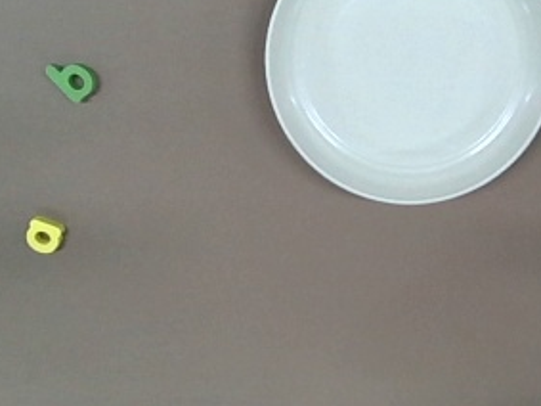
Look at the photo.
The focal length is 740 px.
Seen from the camera, of the point at (21, 223) and the beige plate at (413, 58) the further one is the point at (21, 223).
The range from the camera to the point at (511, 4) is 47.5 cm.
The 3D distance between the point at (367, 330) and the beige plate at (413, 58) comes to 21.8 cm.
The camera depth at the point at (113, 205) is 58.5 cm.
The z-distance from the camera to the point at (216, 138) is 55.4 cm.
The photo places the point at (367, 330) at a depth of 58.8 cm.
